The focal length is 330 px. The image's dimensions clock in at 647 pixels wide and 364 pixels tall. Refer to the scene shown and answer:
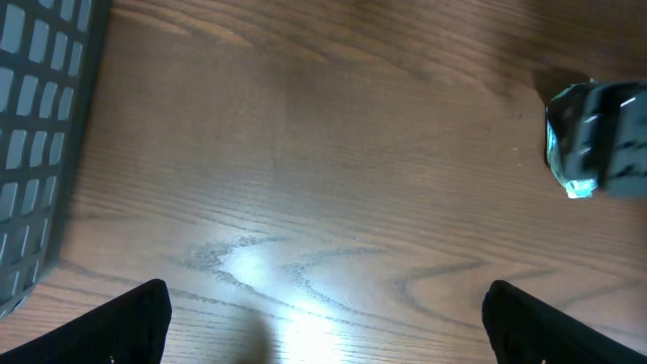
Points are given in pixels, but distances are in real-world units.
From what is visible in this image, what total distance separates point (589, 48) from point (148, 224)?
0.50m

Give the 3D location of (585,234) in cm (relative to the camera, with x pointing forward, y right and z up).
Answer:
(37.1, 29.6, -5.9)

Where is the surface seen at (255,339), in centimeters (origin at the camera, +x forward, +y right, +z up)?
(34.1, -7.4, -16.3)

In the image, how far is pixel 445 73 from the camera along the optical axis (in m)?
0.34

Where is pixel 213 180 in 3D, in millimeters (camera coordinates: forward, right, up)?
(323, -111, 2)

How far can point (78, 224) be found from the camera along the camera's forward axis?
313mm

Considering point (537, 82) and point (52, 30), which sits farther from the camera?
point (537, 82)

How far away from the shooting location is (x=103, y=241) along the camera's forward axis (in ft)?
1.04

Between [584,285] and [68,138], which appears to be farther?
[584,285]

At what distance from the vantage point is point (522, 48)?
0.34 m

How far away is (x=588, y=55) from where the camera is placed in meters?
0.35

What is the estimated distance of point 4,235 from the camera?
0.724ft

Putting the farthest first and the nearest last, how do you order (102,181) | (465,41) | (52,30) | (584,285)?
(584,285) > (465,41) > (102,181) > (52,30)

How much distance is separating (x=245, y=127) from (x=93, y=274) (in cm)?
20.7

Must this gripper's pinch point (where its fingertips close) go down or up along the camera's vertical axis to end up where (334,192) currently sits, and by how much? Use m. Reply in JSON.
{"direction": "up", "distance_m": 0.024}

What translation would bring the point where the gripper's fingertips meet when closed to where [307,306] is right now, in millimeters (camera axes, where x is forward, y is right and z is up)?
(249, -19, -97)

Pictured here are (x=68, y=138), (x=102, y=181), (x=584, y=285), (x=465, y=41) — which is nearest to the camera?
(x=68, y=138)

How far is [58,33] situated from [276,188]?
20.3cm

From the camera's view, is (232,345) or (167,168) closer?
(167,168)

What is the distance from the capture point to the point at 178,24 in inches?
12.08

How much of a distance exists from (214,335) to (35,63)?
10.88 inches

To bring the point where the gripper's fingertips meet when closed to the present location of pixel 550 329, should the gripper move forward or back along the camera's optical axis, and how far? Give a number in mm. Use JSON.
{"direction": "back", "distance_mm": 28}

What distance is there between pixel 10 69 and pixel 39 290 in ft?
0.75

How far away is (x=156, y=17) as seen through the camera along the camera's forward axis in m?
0.30

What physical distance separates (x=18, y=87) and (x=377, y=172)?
0.931ft

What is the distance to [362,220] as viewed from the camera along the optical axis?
343mm

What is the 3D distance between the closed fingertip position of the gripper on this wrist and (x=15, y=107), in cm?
23.6
